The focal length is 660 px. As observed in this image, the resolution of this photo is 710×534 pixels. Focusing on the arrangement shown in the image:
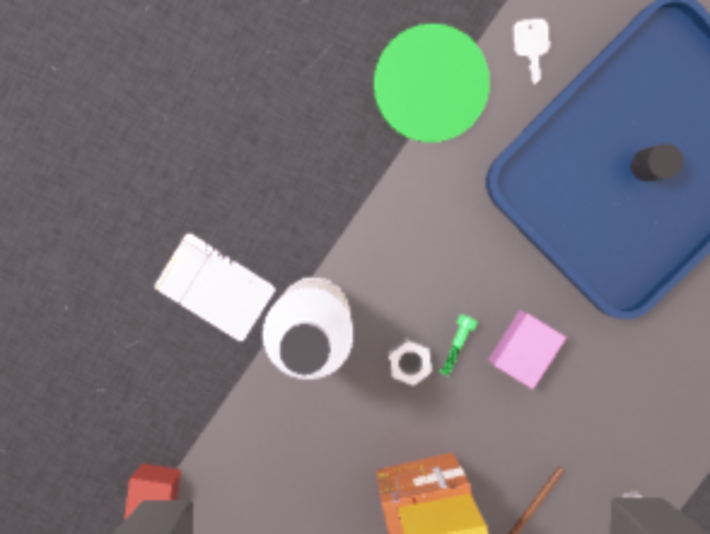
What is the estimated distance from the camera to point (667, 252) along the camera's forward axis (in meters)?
0.560

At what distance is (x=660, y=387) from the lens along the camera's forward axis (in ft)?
1.866

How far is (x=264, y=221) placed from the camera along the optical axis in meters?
0.552

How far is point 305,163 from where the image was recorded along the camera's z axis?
0.551 metres

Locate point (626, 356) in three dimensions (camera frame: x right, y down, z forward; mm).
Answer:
(229, 76, 566)

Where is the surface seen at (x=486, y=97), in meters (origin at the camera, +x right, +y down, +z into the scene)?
(0.106, -0.137, 0.547)

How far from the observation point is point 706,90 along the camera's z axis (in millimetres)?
553

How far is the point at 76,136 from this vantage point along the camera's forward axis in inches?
21.42

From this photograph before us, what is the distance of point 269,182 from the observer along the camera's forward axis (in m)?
0.551

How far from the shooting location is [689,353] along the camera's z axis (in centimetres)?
56.8
